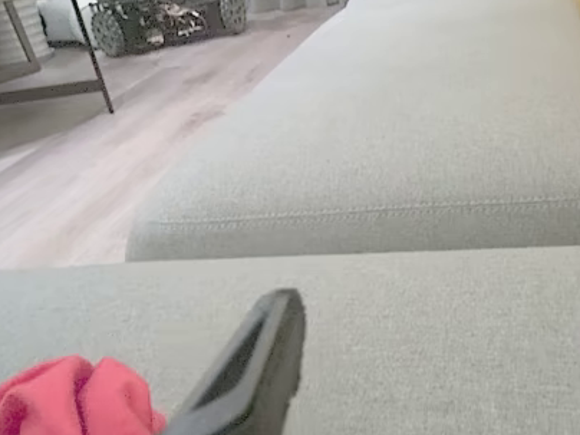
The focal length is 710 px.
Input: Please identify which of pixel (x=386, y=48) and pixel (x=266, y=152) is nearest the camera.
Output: Pixel (x=266, y=152).
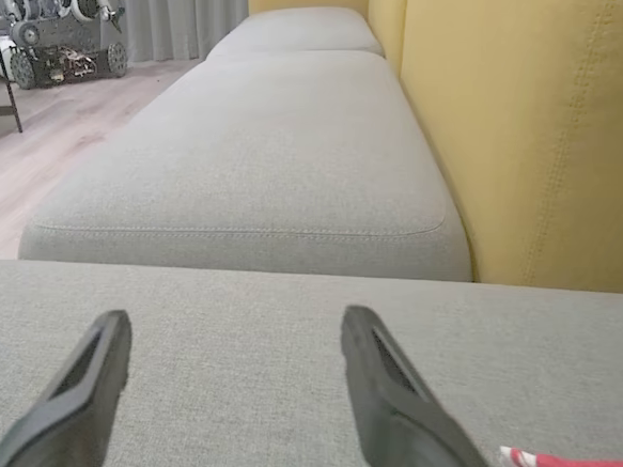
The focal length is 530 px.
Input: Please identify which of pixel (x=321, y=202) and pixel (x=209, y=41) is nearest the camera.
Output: Pixel (x=321, y=202).
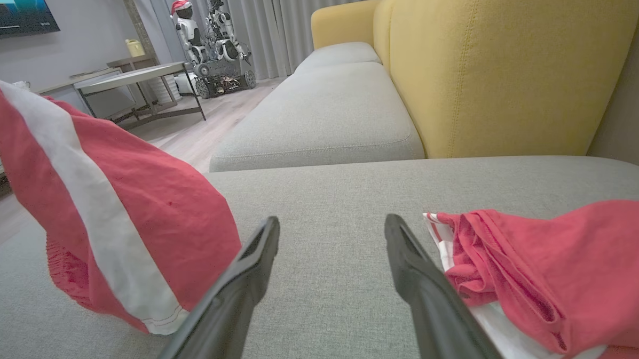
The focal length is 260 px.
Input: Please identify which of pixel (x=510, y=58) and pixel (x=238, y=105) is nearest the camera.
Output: Pixel (x=510, y=58).
